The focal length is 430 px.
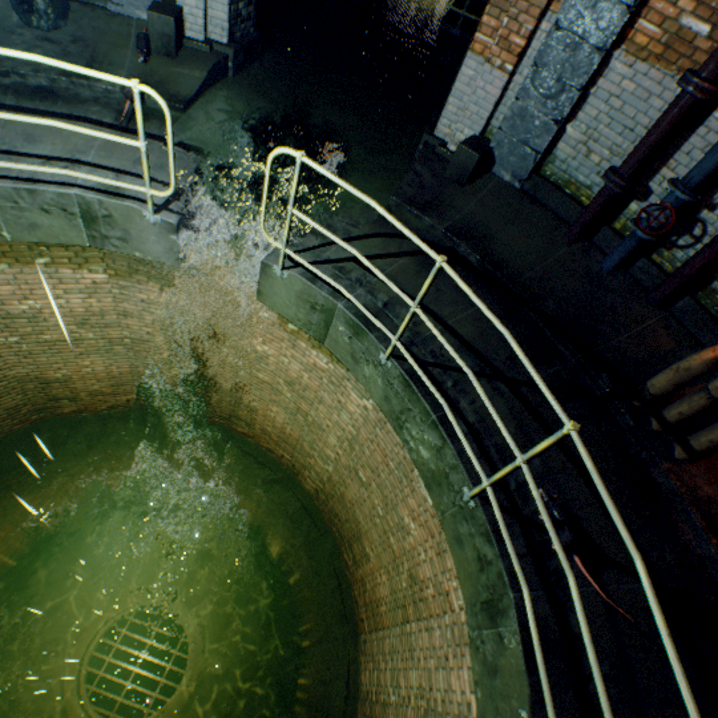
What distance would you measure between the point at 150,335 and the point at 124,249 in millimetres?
2038

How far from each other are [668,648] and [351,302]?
11.0 feet

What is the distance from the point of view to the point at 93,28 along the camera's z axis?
5.42 meters

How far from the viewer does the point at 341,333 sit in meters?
4.45

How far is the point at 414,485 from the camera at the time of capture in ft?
16.4

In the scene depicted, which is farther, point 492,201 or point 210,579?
point 210,579

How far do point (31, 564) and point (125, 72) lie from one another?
11.6m

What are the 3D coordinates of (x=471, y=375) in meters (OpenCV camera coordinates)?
(0.84, 0.12, 3.22)

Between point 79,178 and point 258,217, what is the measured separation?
6.10 feet

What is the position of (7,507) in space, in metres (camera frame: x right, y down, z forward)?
(-7.47, 3.14, 8.90)

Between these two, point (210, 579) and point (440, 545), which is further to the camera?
point (210, 579)

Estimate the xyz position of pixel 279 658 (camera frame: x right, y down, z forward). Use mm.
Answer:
(-2095, 7861, 11202)

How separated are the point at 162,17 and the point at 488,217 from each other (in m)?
4.87

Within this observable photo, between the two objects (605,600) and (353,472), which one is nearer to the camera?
(605,600)

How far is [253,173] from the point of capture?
5449mm

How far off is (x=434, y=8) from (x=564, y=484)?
1450 centimetres

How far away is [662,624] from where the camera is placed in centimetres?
198

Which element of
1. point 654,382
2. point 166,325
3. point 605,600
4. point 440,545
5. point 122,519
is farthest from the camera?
point 122,519

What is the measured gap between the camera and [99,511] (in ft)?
38.3

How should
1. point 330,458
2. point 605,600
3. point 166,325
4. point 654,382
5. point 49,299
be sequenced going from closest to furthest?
point 605,600 → point 654,382 → point 49,299 → point 166,325 → point 330,458

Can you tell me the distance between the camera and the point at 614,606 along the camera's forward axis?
3.11m

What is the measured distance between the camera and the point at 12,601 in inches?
406

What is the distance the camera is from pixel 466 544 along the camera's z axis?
361cm
